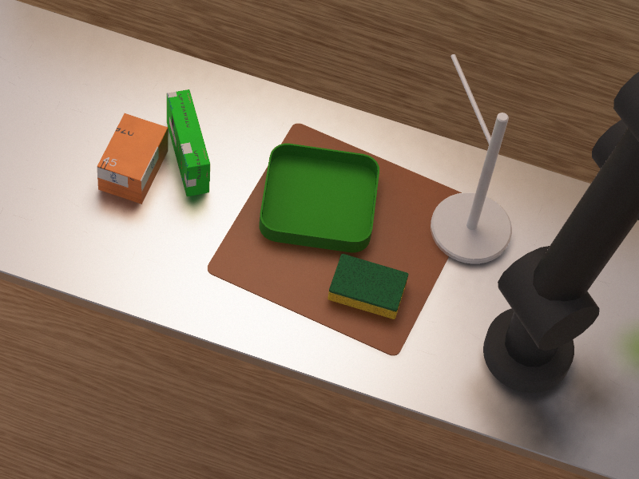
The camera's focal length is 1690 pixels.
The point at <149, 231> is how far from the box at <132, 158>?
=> From the box at <132, 158> to the point at <149, 231> it is 0.12 m.
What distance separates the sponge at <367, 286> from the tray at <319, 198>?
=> The distance of the sponge at <367, 286> from the tray at <319, 198> is about 0.20 m.
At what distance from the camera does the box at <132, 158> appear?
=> The image puts the box at <132, 158> at a depth of 2.77 m.
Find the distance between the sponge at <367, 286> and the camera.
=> The distance from the camera to the sponge at <367, 286> comes out to 2.71 m.
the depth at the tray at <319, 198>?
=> The image puts the tray at <319, 198> at a depth of 2.83 m.
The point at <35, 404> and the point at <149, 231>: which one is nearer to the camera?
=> Looking at the point at <35, 404> and the point at <149, 231>, the camera sits closer to the point at <149, 231>.
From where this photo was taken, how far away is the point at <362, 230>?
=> As far as I can tell, the point at <362, 230> is 2.80 m from the camera.
